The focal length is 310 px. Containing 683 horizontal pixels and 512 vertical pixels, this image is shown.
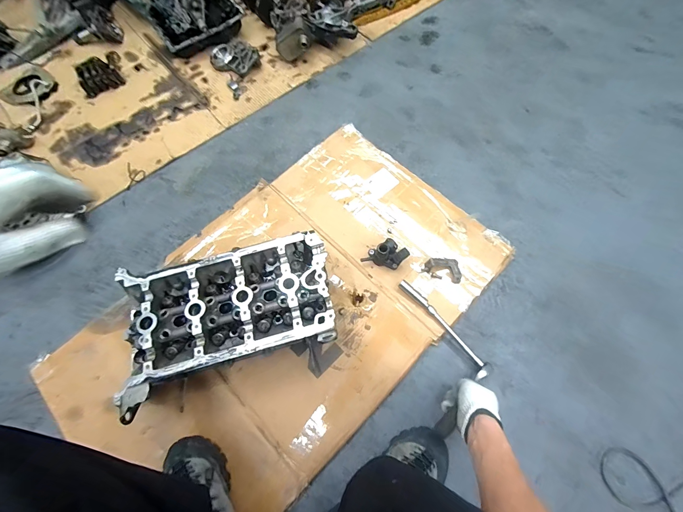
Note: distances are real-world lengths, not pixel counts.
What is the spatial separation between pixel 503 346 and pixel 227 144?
90.0cm

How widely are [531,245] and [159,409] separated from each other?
0.902 metres

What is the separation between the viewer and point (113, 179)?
0.855 meters

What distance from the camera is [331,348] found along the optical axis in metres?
0.670

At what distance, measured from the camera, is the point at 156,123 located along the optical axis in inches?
37.23

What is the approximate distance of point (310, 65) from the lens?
1039 millimetres

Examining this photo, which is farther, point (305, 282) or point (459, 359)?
point (459, 359)

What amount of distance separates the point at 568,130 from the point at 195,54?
117.8 centimetres

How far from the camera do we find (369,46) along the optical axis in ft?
3.476

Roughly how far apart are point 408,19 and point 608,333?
45.12 inches

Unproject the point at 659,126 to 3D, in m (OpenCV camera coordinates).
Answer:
(0.915, -0.373, 0.892)

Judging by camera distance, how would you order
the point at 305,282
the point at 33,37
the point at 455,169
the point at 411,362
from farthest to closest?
the point at 33,37, the point at 455,169, the point at 411,362, the point at 305,282

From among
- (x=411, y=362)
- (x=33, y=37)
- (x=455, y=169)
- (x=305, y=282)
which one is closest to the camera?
(x=305, y=282)

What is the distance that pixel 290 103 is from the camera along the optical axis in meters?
0.976

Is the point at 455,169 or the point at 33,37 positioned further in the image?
the point at 33,37

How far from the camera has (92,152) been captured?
2.937 ft

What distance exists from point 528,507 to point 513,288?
0.460 meters

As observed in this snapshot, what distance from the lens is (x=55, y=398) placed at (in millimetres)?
624

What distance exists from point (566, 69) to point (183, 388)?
4.549 ft

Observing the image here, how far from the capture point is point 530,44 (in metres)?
1.025

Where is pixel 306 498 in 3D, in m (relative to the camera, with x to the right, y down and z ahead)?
(-0.066, 0.459, 0.585)

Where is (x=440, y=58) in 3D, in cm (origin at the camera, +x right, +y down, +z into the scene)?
(32.6, -65.0, 101.6)

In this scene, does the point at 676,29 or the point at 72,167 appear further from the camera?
the point at 676,29
